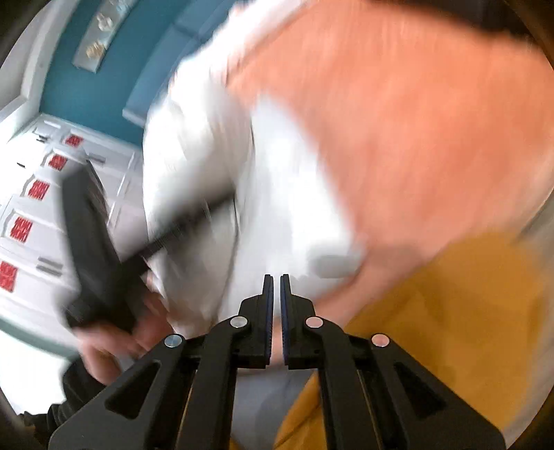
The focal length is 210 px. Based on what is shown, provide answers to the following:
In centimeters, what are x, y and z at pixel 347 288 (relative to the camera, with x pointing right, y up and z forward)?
(5.4, -4.7, 15.0)

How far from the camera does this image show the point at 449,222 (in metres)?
0.106

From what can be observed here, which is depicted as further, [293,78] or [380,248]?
[293,78]

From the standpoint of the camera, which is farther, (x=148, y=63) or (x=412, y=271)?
(x=148, y=63)

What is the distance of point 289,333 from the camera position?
0.073 metres

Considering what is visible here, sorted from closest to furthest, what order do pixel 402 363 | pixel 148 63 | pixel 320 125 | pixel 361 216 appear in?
pixel 402 363, pixel 361 216, pixel 320 125, pixel 148 63

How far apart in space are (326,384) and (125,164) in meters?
2.478

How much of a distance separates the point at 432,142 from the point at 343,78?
16.8cm

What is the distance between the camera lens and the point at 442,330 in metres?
0.087

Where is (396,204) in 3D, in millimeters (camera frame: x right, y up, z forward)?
(90, 16, 141)

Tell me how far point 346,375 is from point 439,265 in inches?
4.02

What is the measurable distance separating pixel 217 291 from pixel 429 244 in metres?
0.177

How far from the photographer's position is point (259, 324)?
0.077 m

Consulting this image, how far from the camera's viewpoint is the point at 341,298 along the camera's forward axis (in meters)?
0.151

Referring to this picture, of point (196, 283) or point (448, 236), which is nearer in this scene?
point (448, 236)

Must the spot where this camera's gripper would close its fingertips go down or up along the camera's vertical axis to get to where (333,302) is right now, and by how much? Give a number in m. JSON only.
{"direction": "down", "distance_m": 0.023}

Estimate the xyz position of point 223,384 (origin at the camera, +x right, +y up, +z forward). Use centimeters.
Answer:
(-1.4, -4.3, 4.5)

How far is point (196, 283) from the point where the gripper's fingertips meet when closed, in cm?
8.3

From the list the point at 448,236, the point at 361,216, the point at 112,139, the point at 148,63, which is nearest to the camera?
the point at 448,236

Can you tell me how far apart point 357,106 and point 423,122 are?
0.084 meters

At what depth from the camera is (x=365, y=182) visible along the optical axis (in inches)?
6.56

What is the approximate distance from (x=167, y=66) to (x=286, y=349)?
6.617ft

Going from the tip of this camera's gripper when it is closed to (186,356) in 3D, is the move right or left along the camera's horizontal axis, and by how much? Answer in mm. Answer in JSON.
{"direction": "left", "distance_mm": 32}

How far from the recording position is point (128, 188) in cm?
169.1

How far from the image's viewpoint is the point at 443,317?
0.090 metres

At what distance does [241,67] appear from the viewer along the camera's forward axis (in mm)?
716

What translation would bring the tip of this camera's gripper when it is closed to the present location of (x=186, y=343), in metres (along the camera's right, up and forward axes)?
(-0.033, -0.006, -0.066)
